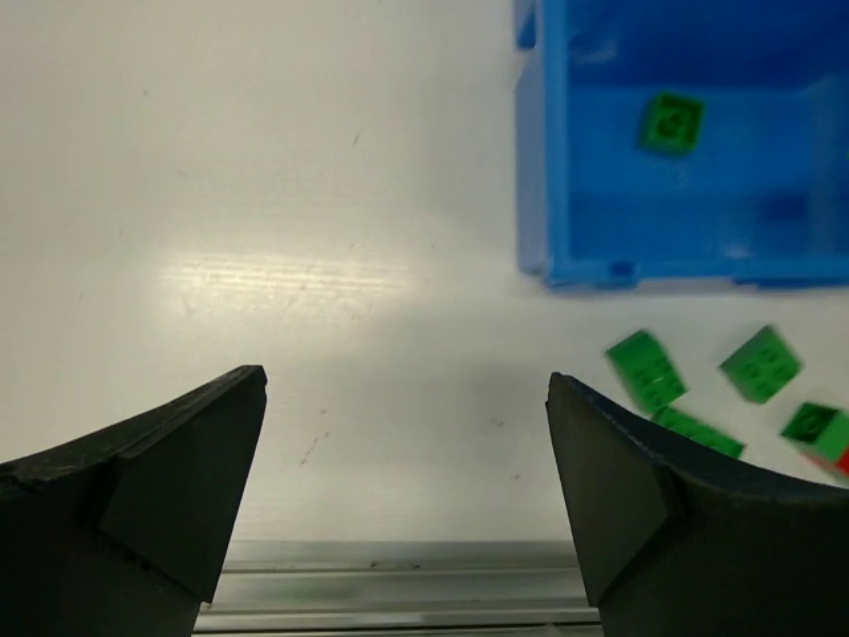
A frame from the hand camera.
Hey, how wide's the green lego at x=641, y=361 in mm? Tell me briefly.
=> Best guess: 32 mm.
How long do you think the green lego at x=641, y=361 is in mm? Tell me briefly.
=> My estimate is 50 mm.
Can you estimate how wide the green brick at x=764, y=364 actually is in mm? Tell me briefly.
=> It measures about 44 mm.
